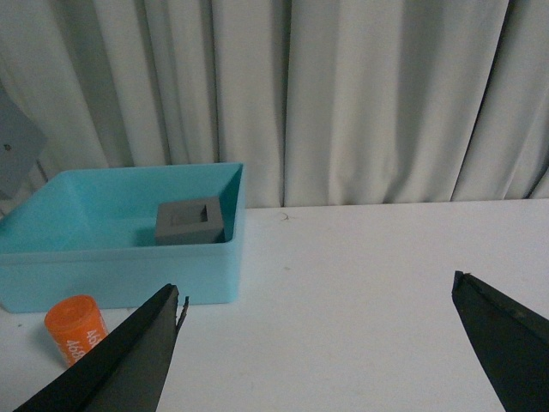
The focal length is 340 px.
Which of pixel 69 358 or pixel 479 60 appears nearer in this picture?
pixel 69 358

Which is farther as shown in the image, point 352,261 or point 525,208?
point 525,208

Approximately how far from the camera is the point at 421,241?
55.8 cm

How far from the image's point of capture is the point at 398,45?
505 mm

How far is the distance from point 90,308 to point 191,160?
0.320 m

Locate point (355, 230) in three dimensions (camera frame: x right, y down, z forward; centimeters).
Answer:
(13.9, 3.5, 59.1)

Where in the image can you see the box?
(121, 258)

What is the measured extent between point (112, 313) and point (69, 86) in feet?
1.156

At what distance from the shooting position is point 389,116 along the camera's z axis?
0.564m

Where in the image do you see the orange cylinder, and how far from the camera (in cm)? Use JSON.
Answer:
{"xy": [75, 328], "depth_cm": 32.2}

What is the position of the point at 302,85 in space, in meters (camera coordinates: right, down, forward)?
(0.041, -0.188, 0.513)

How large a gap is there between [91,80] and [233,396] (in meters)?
0.504

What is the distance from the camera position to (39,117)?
54.2 cm

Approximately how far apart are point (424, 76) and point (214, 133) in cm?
34.6

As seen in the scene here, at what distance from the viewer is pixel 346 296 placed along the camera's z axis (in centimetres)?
45.9

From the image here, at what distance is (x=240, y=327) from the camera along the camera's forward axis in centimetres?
41.8

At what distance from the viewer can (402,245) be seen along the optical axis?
55.2 centimetres

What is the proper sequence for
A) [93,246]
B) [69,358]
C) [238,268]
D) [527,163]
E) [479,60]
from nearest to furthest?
[69,358]
[238,268]
[479,60]
[93,246]
[527,163]

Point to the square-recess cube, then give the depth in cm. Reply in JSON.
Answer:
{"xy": [190, 220], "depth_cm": 49.5}

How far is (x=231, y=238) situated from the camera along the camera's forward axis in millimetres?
571
